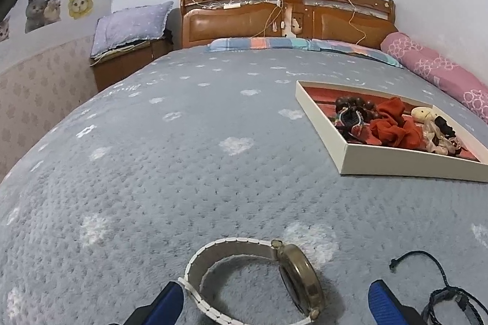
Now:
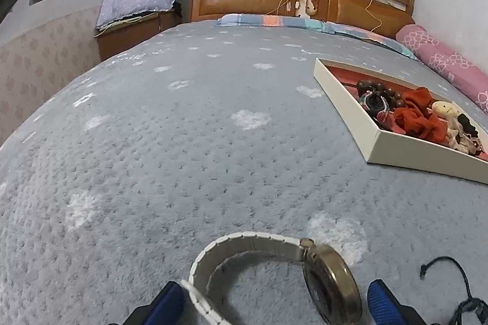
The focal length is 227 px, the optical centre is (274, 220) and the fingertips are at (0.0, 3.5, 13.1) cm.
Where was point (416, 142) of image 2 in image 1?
[388, 150]
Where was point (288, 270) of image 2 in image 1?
[268, 270]
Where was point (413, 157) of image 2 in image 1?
[386, 164]
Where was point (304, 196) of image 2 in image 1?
[281, 209]
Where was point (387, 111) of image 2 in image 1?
[361, 124]
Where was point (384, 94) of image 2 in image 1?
[359, 109]
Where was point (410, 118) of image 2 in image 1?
[383, 128]
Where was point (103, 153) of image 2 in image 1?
[109, 181]
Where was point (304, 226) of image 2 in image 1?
[280, 234]
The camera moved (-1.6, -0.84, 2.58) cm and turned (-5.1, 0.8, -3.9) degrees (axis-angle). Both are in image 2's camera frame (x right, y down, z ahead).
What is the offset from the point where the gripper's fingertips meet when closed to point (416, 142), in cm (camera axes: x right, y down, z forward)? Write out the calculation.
Same point in image 1: (388, 150)
Lens distortion: too large to triangulate
Depth ≈ 16.1 cm
Right of the camera ≈ 12.4 cm
Down from the camera ≈ -6.8 cm
Offset = (right, down, depth) - fingertips = (12.4, -6.8, 16.1) - (0.0, 3.5, 13.1) = (12.4, -10.3, 3.0) cm
Between the fingers? no
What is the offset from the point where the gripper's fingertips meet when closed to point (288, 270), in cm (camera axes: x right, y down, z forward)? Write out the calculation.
Same point in image 1: (268, 270)
Lens distortion: small
With the camera's turn undone = (268, 270) rotated by (5.1, -0.8, 3.9) degrees = (262, 249)
Shift in x = 262 - 288 = -26 px
Pixels from centre = 262 - 274 = -12 px
Depth = (focal length · move right - pixels from centre · move ahead) / shift = (227 · (-1.6) - (-12) · 2.58) / (-26) = (-363.2 - (-30.96)) / (-26) = -332.24 / (-26) = 12.8 cm
Right of the camera = (x - centre x) · depth / focal length = (288 - 274) · 12.8 / 227 = 0.8 cm
Down from the camera = (y - centre y) · depth / focal length = (270 - 220) · 12.8 / 227 = 2.8 cm
Offset = (right, down, depth) - fingertips = (0.8, 2.8, 12.8) - (0.0, 3.5, 13.1) = (0.8, -0.7, -0.3) cm
Between the fingers? yes
